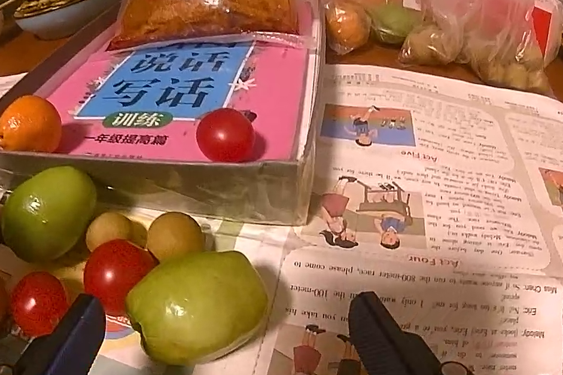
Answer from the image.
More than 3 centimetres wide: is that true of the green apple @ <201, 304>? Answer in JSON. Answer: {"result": true}
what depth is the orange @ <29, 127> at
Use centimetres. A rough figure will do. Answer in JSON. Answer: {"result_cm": 19}
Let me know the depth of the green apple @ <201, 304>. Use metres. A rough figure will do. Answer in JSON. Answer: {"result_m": 0.11}
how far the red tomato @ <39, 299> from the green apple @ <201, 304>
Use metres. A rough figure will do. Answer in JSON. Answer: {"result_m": 0.07}
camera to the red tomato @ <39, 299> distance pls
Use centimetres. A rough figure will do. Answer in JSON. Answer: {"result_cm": 13}
